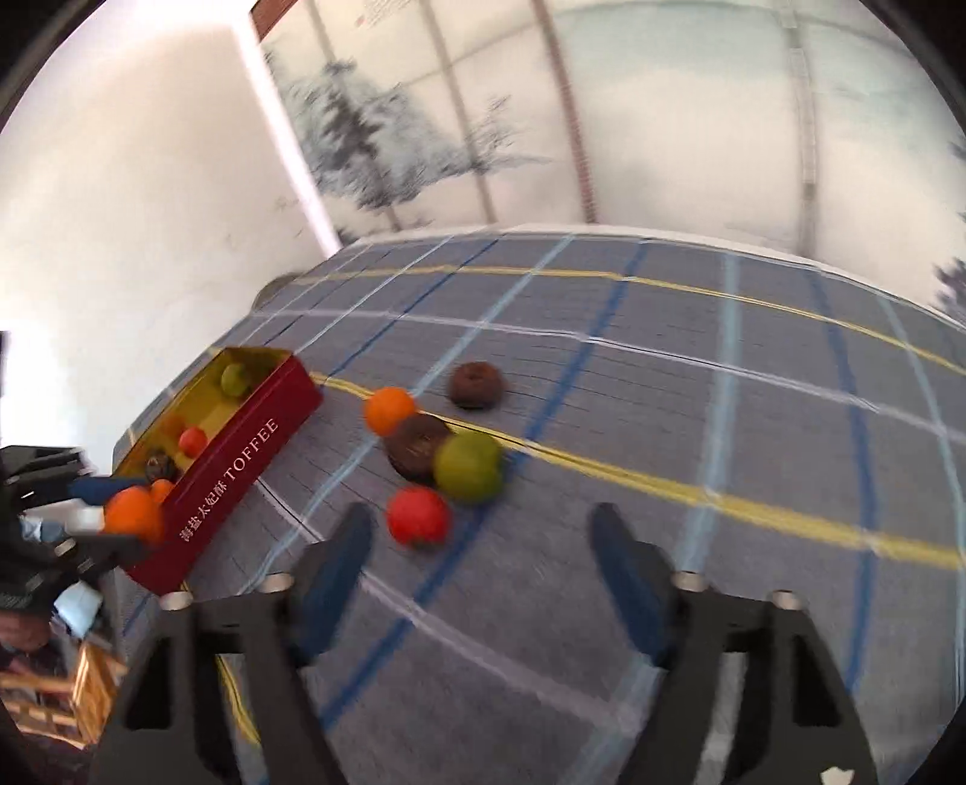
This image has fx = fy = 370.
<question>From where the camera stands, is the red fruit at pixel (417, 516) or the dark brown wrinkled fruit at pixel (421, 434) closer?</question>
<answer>red fruit</answer>
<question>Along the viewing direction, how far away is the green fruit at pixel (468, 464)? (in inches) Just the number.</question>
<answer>6.9</answer>
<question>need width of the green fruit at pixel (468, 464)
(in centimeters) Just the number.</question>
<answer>3.4</answer>
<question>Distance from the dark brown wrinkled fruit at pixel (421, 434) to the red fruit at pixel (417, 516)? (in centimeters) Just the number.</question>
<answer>5.3</answer>
